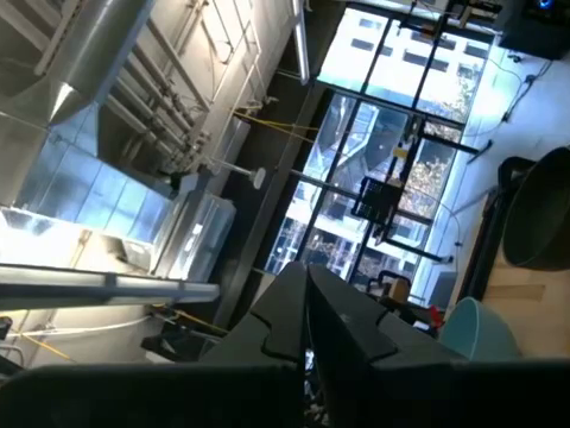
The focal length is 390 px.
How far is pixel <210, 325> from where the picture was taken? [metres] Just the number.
4.67
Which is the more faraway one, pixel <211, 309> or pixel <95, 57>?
pixel <211, 309>
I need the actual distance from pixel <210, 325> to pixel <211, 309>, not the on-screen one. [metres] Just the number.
0.18
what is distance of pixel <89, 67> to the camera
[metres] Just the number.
2.04
